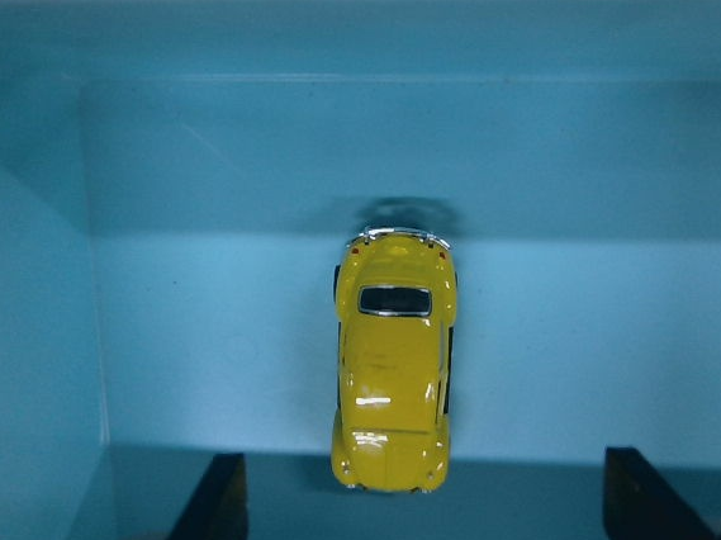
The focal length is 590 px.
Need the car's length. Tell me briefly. Probably 9.9 cm.
